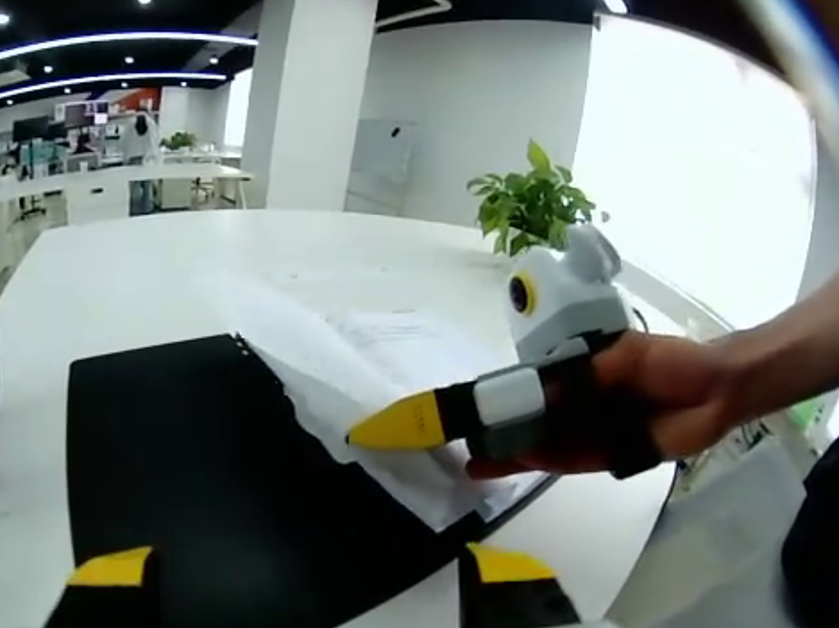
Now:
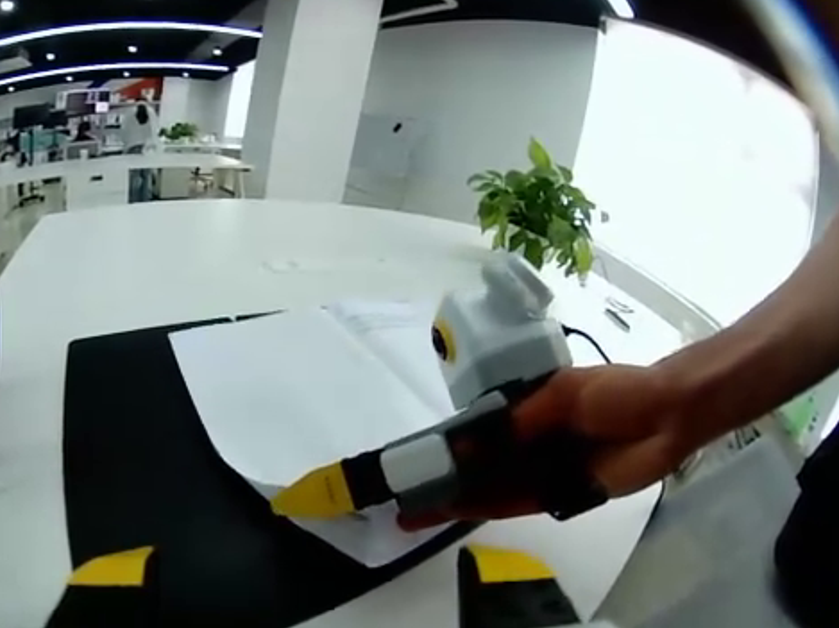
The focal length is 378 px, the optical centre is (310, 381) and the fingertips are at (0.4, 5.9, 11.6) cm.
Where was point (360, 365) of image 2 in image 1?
[364, 378]
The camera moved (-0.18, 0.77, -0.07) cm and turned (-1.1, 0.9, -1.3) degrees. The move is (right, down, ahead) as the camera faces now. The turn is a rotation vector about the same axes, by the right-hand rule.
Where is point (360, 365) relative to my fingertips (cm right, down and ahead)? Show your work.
Match in image 1: (364, 378)
Lens distortion: small
Corrected for the turn = (364, 378) rotated by (1.1, -0.9, 1.3) degrees = (358, 372)
Disparity in y = 372 - 365 = 7 px, too small to triangulate
Estimated depth: about 36.7 cm
Right of the camera = (x - centre x) * depth / focal length = (360 - 310) * 36.7 / 378 = 4.9 cm
Down from the camera = (y - centre y) * depth / focal length = (365 - 381) * 36.7 / 378 = -1.6 cm
Offset = (right, down, depth) - fingertips = (4.9, -1.6, 36.7) - (0.4, 5.9, 11.6) = (4.5, -7.5, 25.1) cm
Would closing now pinch that exact spot? no
